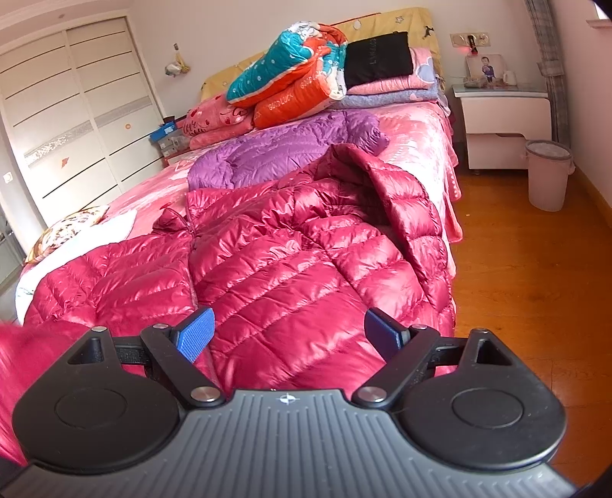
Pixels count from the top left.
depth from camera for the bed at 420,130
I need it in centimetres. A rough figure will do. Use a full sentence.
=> The estimated depth of the bed at 420,130 from the camera is 74 centimetres.
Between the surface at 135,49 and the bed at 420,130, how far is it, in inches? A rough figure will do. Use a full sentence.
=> The direct distance between the bed at 420,130 and the surface at 135,49 works out to 120 inches.
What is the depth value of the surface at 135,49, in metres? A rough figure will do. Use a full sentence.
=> The distance from the camera to the surface at 135,49 is 2.13 metres.
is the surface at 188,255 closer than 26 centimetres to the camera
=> Nope
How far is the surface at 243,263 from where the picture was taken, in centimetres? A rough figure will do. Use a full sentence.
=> Along the camera's viewing axis, the surface at 243,263 is 31 centimetres out.
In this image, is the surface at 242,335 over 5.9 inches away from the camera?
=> Yep
